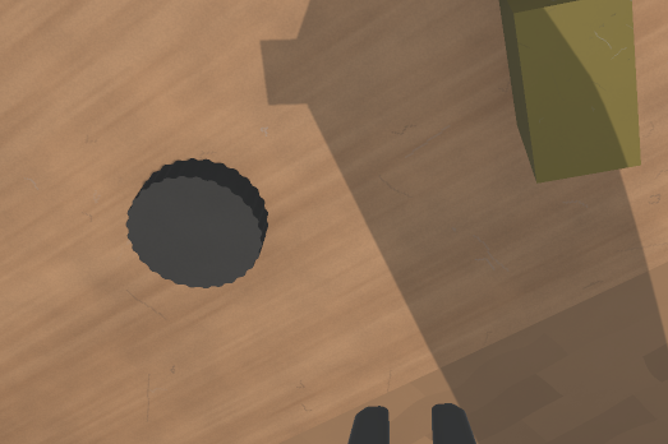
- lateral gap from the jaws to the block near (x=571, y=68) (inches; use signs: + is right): 1.9
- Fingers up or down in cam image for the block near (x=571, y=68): up
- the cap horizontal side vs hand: left
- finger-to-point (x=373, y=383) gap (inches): 8.0
